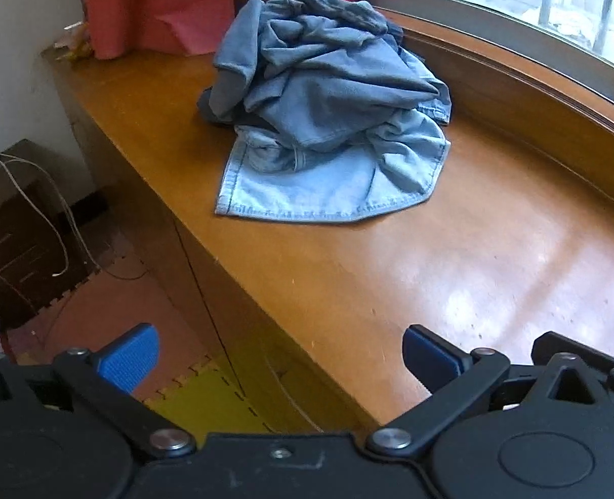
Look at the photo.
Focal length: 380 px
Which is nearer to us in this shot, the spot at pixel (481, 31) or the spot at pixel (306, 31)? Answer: spot at pixel (306, 31)
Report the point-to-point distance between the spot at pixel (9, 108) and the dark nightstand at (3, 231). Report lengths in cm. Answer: 42.1
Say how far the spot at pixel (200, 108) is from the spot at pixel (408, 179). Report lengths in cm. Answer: 28.9
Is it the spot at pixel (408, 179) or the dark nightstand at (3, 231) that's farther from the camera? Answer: dark nightstand at (3, 231)
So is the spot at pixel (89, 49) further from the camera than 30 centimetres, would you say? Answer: yes
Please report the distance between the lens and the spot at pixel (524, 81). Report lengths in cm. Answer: 39.1
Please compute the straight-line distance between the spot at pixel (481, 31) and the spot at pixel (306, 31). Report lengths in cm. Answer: 33.8
